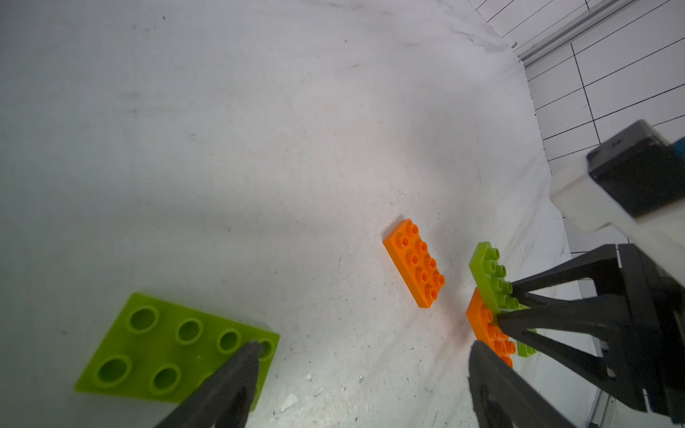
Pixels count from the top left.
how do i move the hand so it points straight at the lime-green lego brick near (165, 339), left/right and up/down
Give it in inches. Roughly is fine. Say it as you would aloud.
left: three inches, up: zero inches
